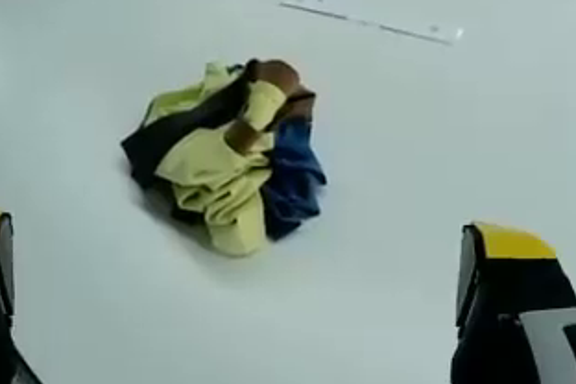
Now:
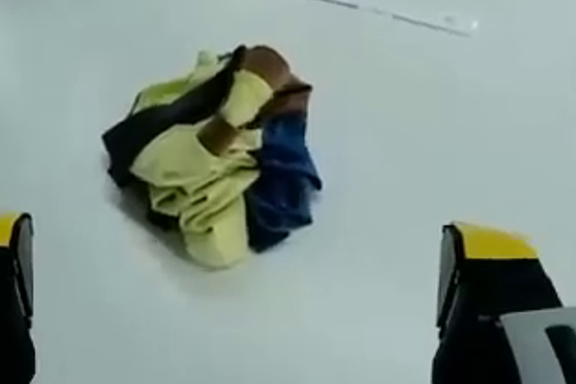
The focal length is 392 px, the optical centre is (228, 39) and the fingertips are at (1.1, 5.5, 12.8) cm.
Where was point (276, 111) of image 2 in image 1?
[284, 116]
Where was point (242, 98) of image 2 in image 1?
[261, 105]
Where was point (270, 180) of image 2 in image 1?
[281, 177]
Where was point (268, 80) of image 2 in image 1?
[282, 89]
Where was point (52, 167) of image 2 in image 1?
[71, 170]
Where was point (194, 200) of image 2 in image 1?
[218, 196]
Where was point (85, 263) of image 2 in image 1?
[115, 259]
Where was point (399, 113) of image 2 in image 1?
[393, 116]
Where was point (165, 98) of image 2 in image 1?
[181, 106]
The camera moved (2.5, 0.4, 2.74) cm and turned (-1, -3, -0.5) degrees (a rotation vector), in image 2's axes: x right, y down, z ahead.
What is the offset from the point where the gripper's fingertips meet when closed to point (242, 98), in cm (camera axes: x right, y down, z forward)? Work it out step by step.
Match in image 1: (261, 105)
Lens distortion: small
With the camera's turn undone = (261, 105) rotated by (1, 3, 0.5) degrees = (281, 99)
Parallax in x = 281 - 242 = 39 px
Pixels from centre = 281 - 228 = 53 px
Depth = (focal length * move right - pixels from centre * move ahead) / parallax = (392 * 2.5 - 53 * 2.74) / 39 = (980 - 145.22) / 39 = 834.78 / 39 = 21.4 cm
Right of the camera = (x - centre x) * depth / focal length = (242 - 228) * 21.4 / 392 = 0.8 cm
Down from the camera = (y - centre y) * depth / focal length = (98 - 39) * 21.4 / 392 = 3.2 cm
From the fingertips = (right, down, depth) - fingertips = (0.8, 3.2, 21.4) - (1.1, 5.5, 12.8) = (-0.3, -2.3, 8.6) cm
Would closing now pinch that exact spot? no
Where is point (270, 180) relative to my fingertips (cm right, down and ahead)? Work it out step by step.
Match in image 1: (281, 177)
Lens distortion: small
With the camera's turn undone = (281, 177) rotated by (1, 3, 0.5) degrees = (301, 171)
Parallax in x = 301 - 270 = 31 px
Pixels from centre = 301 - 228 = 73 px
Depth = (focal length * move right - pixels from centre * move ahead) / parallax = (392 * 2.5 - 73 * 2.74) / 31 = (980 - 200.02) / 31 = 779.98 / 31 = 25.2 cm
Right of the camera: about 2.8 cm
Down from the camera: about 9.5 cm
From the fingertips = (right, down, depth) - fingertips = (2.8, 9.5, 25.2) - (1.1, 5.5, 12.8) = (1.7, 4.0, 12.4) cm
Would closing now pinch that exact spot? no
